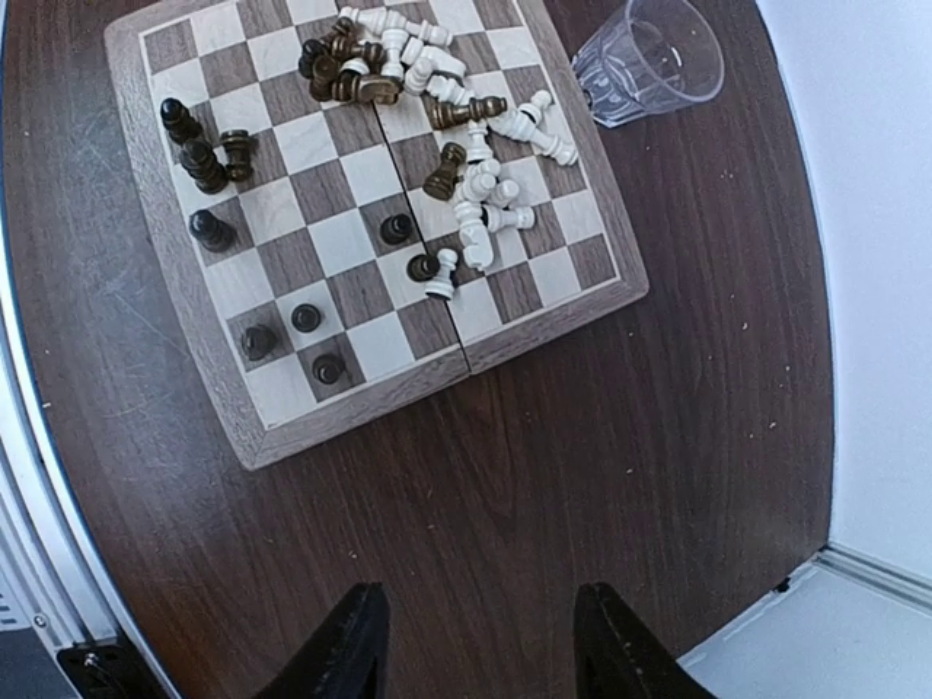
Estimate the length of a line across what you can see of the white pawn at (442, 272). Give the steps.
Physical size ≈ 2.8 cm
Edge pixels: (438, 297), (446, 249)
Size in the image = √((446 - 438)² + (297 - 249)²) = 49 px
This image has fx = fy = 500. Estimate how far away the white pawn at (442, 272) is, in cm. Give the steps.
Depth = focal length · physical size / size in the image = 500 · 2.8 / 49 = 28.6 cm
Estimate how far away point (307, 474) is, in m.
0.285
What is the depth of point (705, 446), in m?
0.394
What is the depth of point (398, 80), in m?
0.254
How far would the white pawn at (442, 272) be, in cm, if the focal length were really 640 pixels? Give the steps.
Depth = focal length · physical size / size in the image = 640 · 2.8 / 49 = 36.6 cm
